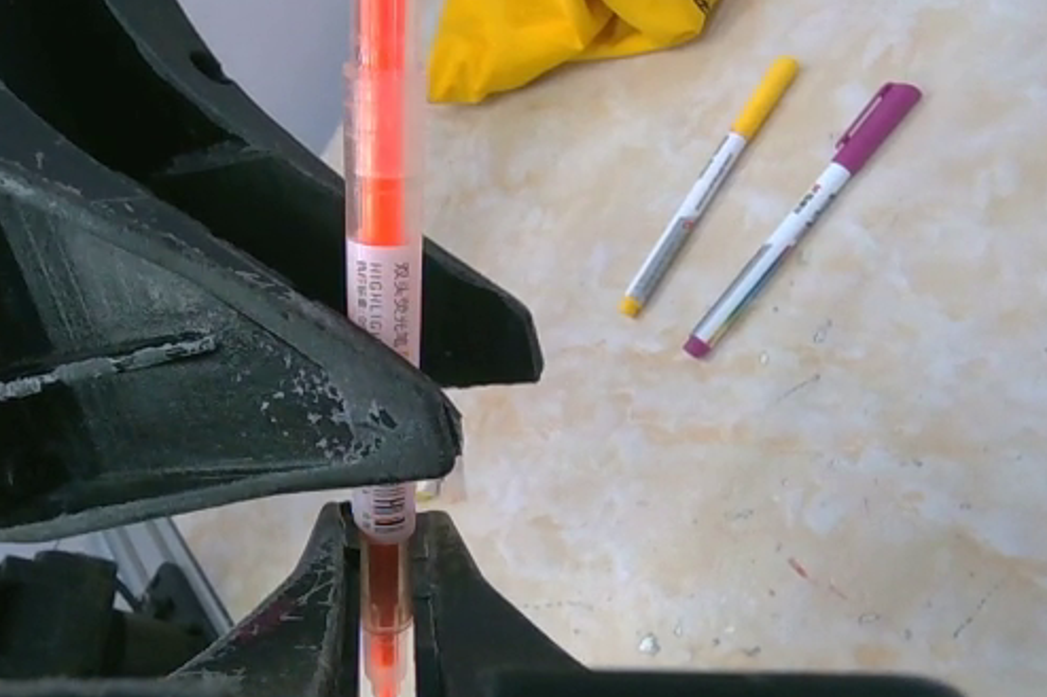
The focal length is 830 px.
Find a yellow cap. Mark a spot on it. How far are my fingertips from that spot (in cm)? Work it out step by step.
Where the fingertips would meet: at (400, 526), depth ≈ 14.9 cm
Yellow cap: at (783, 73), depth ≈ 39.0 cm
Forward = object depth − fingertip depth = 39.0 − 14.9 = 24.1 cm
Right of the fingertips ≈ 17.5 cm
Down from the fingertips ≈ -18.2 cm
Total distance = √(forward² + right² + down²) = √(24.1² + 17.5² + (-18.2)²) = 34.9 cm
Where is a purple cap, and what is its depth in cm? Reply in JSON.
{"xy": [895, 100], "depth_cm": 34.1}
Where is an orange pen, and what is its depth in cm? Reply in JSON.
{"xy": [386, 68], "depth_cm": 9.8}
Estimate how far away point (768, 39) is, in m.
0.415
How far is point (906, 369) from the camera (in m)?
0.307
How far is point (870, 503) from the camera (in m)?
0.298
